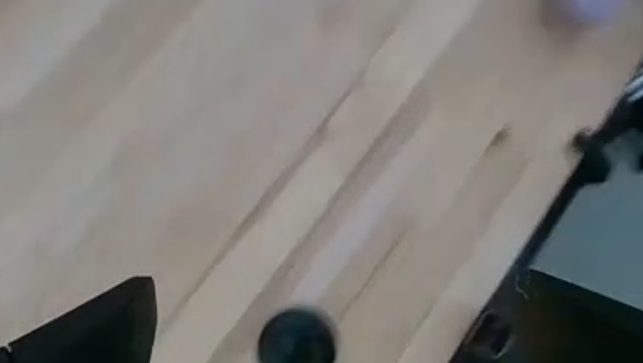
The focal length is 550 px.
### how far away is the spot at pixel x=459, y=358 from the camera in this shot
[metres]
0.512 meters

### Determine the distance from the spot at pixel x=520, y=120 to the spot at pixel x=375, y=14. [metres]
0.183 meters

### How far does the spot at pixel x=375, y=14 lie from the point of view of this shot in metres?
0.501 meters

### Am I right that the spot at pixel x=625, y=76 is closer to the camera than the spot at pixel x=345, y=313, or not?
No

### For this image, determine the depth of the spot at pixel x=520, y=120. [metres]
0.558 meters

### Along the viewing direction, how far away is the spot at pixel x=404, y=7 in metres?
0.513 meters

